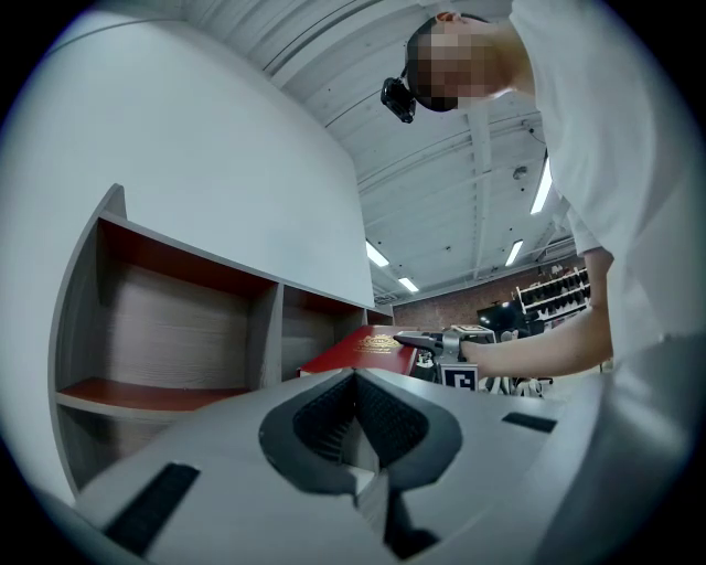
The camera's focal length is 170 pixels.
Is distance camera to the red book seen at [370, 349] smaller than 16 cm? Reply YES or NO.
NO.
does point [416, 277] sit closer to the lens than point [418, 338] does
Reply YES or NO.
NO.
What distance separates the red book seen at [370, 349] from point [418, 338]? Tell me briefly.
The red book seen at [370, 349] and point [418, 338] are 9.9 cm apart.
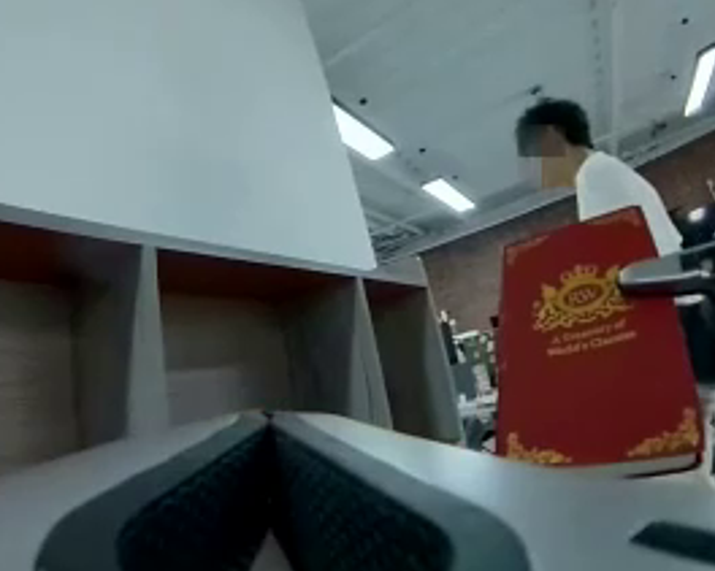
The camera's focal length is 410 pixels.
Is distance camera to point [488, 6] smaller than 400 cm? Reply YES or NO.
YES.
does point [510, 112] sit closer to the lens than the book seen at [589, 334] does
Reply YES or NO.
NO.
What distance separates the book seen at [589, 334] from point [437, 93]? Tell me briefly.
The book seen at [589, 334] and point [437, 93] are 295.8 cm apart.
